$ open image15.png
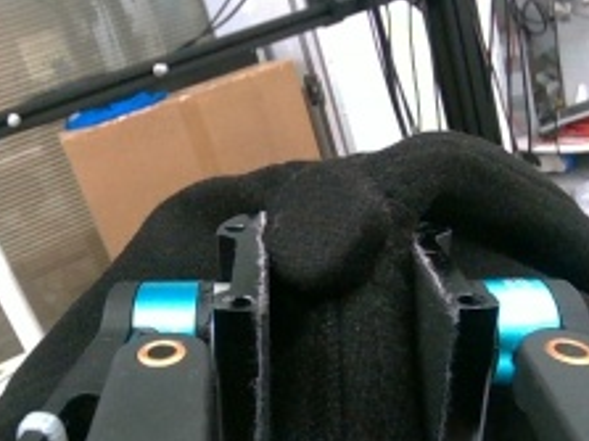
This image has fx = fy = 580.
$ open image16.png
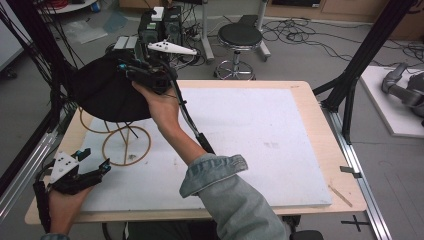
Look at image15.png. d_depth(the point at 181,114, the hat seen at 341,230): 5.1 ft
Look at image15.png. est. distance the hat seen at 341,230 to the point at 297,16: 3.4 ft
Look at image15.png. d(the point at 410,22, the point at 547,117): 5.7 ft
